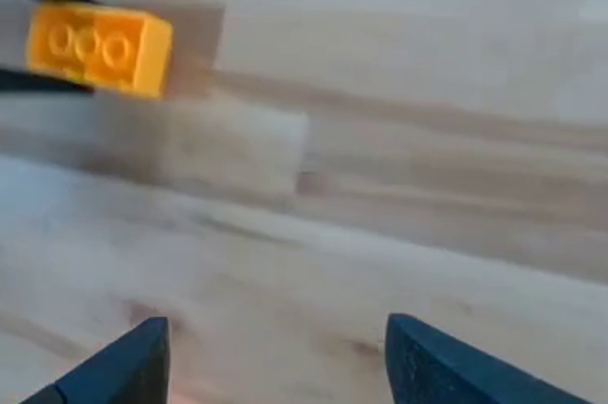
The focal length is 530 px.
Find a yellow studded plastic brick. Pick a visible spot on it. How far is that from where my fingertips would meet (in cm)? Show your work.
Where the fingertips would meet: pixel (282, 338), depth ≈ 10.9 cm
Yellow studded plastic brick: pixel (99, 46), depth ≈ 22.1 cm
Forward = object depth - fingertip depth = 22.1 - 10.9 = 11.2 cm
Right of the fingertips ≈ -6.6 cm
Down from the fingertips ≈ -10.4 cm
Straight-line distance = sqrt(forward^2 + right^2 + down^2) = sqrt(11.2^2 + (-6.6)^2 + (-10.4)^2) = 16.6 cm
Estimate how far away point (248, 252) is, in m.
0.24
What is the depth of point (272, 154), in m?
0.23
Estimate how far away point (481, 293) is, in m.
0.20
